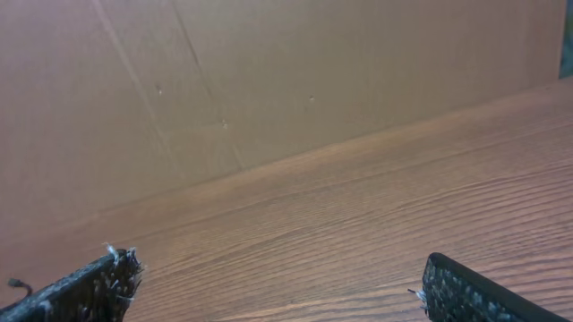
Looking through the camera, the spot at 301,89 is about 22.7 inches away.
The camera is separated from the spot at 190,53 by 21.9 inches.
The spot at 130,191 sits 27.2 inches from the camera.
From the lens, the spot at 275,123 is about 24.0 inches away.
